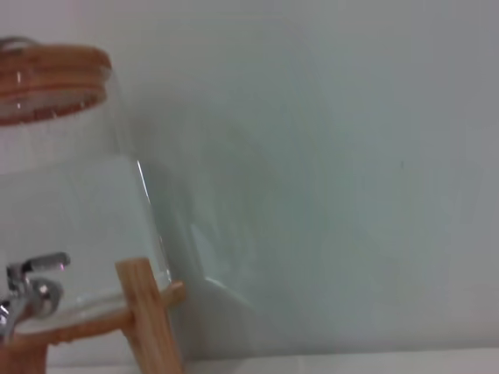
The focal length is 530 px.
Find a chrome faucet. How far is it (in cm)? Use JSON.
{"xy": [33, 297], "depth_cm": 42.0}
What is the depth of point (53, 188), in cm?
44.8
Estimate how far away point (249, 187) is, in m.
0.535
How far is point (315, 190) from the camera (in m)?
0.499
